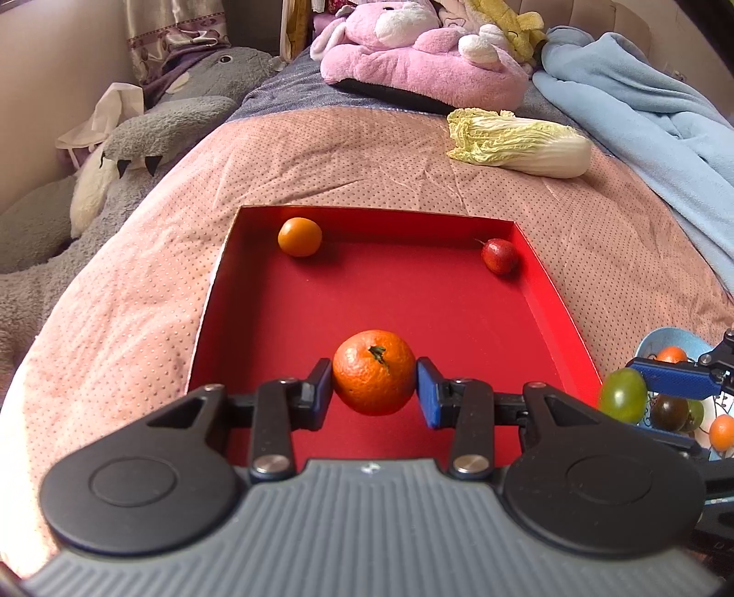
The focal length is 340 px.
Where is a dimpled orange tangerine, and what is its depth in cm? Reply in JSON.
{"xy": [374, 372], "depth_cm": 13.3}
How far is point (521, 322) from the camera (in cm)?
24.7
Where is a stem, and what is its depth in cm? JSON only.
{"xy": [480, 242], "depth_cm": 29.2}
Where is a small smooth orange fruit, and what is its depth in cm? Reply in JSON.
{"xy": [299, 236], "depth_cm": 24.6}
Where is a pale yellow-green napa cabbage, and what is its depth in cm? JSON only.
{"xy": [518, 142], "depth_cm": 38.1}
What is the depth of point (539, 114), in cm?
62.6
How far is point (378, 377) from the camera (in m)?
0.132
